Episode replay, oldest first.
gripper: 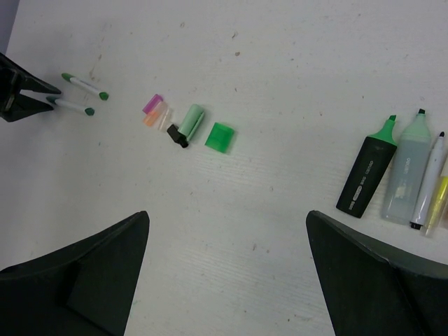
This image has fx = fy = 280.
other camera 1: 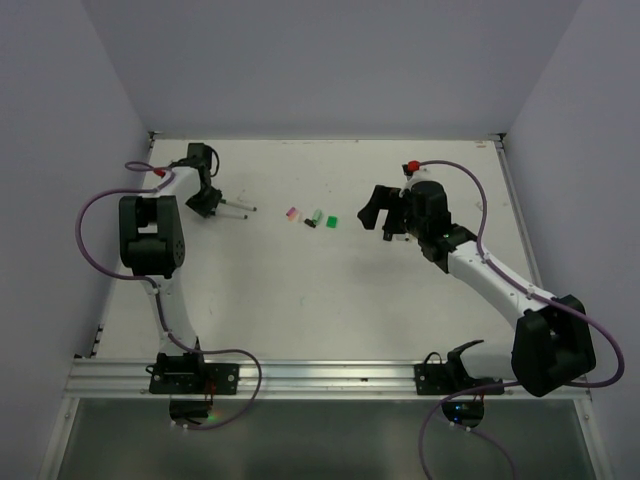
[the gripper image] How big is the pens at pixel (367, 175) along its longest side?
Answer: 9.9 cm
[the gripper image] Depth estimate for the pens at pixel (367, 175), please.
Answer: 24.7 cm
